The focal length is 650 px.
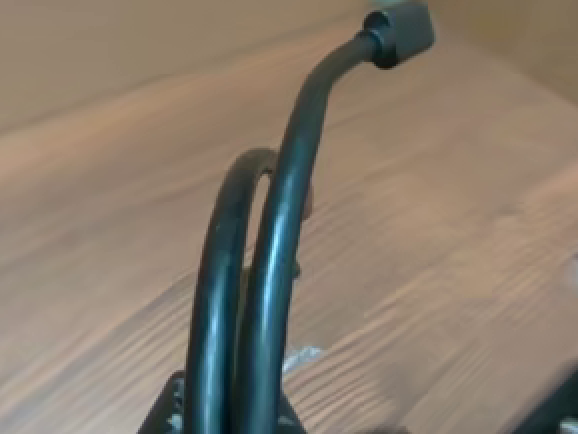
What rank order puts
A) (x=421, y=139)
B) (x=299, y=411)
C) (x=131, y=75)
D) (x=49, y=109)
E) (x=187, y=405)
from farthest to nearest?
(x=421, y=139), (x=131, y=75), (x=49, y=109), (x=299, y=411), (x=187, y=405)

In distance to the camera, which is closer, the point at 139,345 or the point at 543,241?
the point at 139,345

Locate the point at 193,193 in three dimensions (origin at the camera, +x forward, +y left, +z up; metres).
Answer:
(0.637, 0.096, 0.024)

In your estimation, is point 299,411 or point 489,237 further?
point 489,237

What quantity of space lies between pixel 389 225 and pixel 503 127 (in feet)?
0.851

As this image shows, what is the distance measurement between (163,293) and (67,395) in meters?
0.117

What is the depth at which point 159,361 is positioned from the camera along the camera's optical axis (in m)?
0.502

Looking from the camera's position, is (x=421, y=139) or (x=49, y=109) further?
(x=421, y=139)

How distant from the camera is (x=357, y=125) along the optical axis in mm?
766

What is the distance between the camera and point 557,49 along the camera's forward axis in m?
0.873

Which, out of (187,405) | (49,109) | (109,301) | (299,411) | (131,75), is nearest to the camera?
(187,405)

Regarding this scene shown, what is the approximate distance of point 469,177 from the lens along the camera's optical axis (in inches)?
28.95

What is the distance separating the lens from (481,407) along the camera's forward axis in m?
0.534

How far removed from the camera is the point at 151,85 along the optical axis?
745 millimetres

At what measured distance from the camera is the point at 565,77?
882mm

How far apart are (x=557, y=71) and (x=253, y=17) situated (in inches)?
16.30

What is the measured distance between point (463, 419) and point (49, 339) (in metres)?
0.326

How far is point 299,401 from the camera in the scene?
0.504 meters

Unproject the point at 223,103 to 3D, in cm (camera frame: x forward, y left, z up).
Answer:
(74.5, 7.8, 13.3)

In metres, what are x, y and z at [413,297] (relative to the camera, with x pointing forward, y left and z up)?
(0.600, -0.110, -0.071)

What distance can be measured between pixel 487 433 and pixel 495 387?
0.044 metres

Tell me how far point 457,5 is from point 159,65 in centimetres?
47.0

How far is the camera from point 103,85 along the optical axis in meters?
0.699
